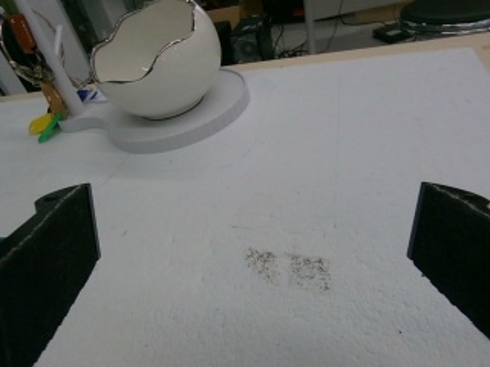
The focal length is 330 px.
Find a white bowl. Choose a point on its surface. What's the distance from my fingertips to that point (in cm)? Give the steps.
Where the fingertips would meet: pixel (243, 202), depth ≈ 11.2 cm
White bowl: pixel (155, 61), depth ≈ 28.9 cm
Ahead = object depth − fingertip depth = 28.9 − 11.2 = 17.7 cm
Right of the fingertips ≈ -6.3 cm
Down from the fingertips ≈ -11.2 cm
Total distance = √(ahead² + right² + down²) = √(17.7² + (-6.3)² + (-11.2)²) = 21.9 cm
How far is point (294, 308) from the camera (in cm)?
17.4
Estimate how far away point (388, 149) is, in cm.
25.0
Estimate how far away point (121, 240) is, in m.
0.246
